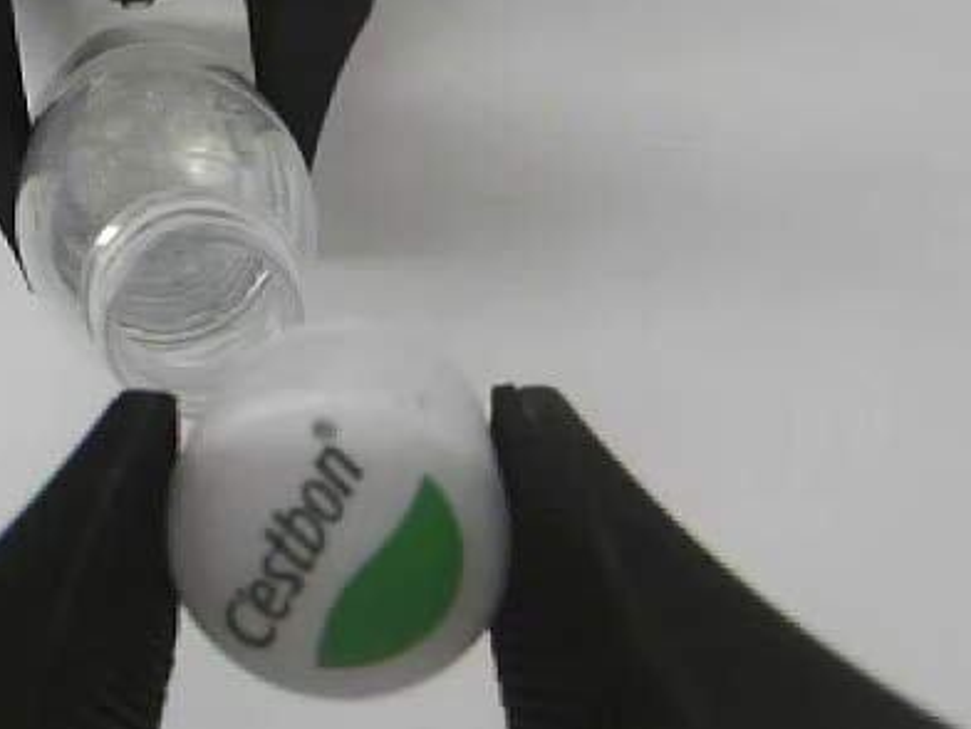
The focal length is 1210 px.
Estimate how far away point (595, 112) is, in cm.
35.4
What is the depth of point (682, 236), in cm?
36.6
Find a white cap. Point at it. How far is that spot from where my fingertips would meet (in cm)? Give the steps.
Where the fingertips would meet: at (338, 480), depth ≈ 12.1 cm
White cap: at (338, 531), depth ≈ 10.5 cm
Forward = object depth - fingertip depth = 10.5 - 12.1 = -1.6 cm
Right of the fingertips ≈ 0.0 cm
Down from the fingertips ≈ 0.1 cm
Total distance = √(forward² + right² + down²) = √((-1.6)² + 0.0² + 0.1²) = 1.6 cm
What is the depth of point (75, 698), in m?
0.078
